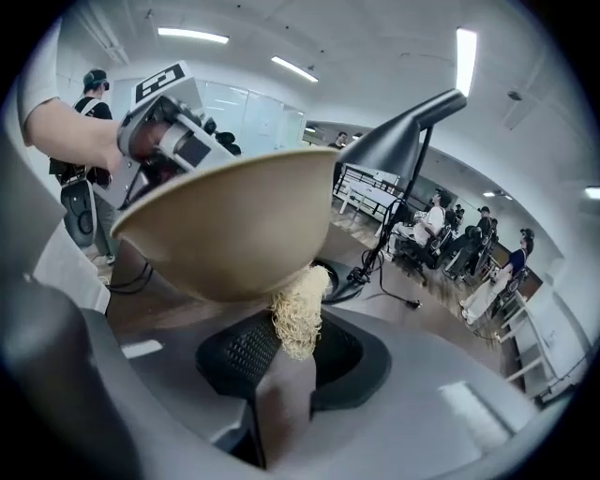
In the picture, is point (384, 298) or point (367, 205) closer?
point (384, 298)

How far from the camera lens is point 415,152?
17.2cm

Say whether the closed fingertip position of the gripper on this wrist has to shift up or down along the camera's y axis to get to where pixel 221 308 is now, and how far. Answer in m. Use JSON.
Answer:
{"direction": "down", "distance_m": 0.083}

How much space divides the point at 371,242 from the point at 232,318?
252.7cm

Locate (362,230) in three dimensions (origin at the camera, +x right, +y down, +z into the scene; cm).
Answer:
(121.8, -9.1, 255.8)

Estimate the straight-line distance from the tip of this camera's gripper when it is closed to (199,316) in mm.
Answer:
209

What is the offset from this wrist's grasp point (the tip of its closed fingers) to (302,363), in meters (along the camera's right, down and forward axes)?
(0.014, 0.156, 0.078)

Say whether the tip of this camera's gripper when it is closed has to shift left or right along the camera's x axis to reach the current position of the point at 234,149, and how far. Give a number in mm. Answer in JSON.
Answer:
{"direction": "left", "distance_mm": 725}

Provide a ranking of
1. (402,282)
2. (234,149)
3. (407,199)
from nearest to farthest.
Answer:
(407,199) → (402,282) → (234,149)

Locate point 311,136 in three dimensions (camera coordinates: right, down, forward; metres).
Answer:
(0.461, -3.339, 4.239)

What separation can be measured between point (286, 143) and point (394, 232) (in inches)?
156.42

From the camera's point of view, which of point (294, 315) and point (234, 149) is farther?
point (234, 149)

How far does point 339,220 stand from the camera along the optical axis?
103.87 inches

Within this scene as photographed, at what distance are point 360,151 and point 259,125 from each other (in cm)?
426.3

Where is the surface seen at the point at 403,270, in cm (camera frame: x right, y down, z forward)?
(154.2, 52.1, 176.7)

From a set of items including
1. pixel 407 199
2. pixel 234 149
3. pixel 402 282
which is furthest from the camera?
pixel 234 149

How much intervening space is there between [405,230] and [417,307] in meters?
1.83

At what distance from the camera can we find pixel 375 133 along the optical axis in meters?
0.19

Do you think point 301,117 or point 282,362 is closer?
point 282,362

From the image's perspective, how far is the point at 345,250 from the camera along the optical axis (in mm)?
497

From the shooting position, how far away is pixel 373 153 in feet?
0.55

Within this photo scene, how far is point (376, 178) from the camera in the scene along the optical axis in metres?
2.70

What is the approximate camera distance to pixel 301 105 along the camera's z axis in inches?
132.50

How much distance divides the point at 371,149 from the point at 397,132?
6.7 cm

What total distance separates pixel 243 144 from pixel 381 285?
4181mm

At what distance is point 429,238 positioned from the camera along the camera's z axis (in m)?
1.47

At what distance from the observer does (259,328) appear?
0.237 feet
